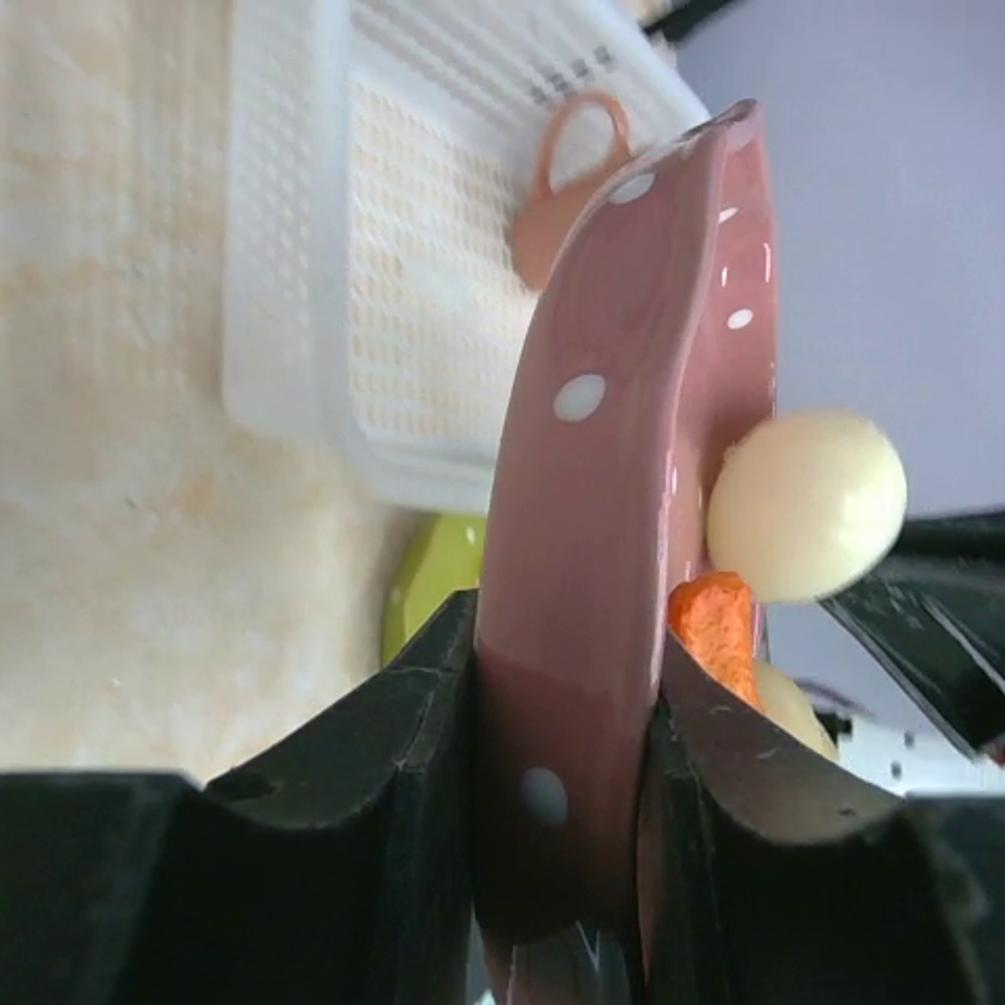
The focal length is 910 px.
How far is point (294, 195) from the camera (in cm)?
32.5
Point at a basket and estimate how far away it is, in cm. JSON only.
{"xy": [394, 93], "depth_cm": 46.8}
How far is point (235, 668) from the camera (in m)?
0.375
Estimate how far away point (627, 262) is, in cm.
11.9
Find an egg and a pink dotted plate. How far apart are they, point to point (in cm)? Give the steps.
Egg: at (809, 497), depth ≈ 23.3 cm
Pink dotted plate: at (641, 392), depth ≈ 10.8 cm
Offset in the image plane ≈ 5.7 cm
Depth offset = 23.3 - 10.8 = 12.5 cm
Distance = √(offset in the image plane² + depth offset²) = √(5.7² + 12.5²) = 13.7 cm
